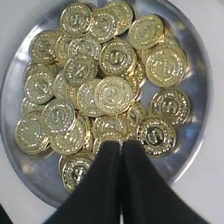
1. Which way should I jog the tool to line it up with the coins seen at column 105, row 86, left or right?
Left
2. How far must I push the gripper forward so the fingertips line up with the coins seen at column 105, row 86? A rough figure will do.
18 centimeters
